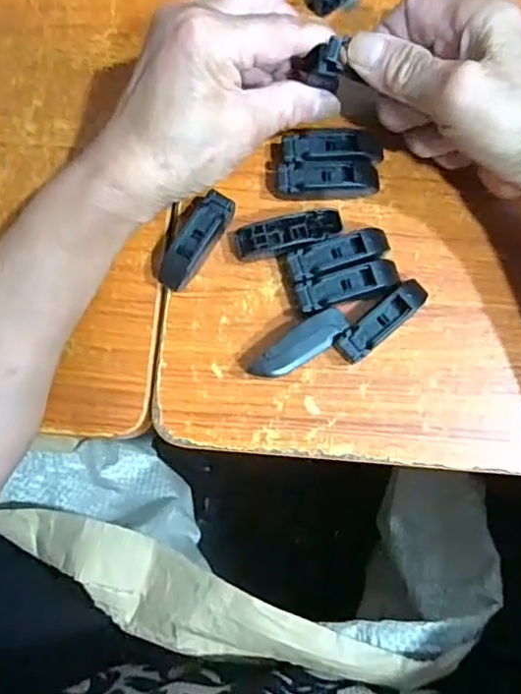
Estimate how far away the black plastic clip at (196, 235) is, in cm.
31.3
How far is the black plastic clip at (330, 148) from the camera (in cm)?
32.6
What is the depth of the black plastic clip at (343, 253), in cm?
31.5
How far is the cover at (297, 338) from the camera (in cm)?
30.4
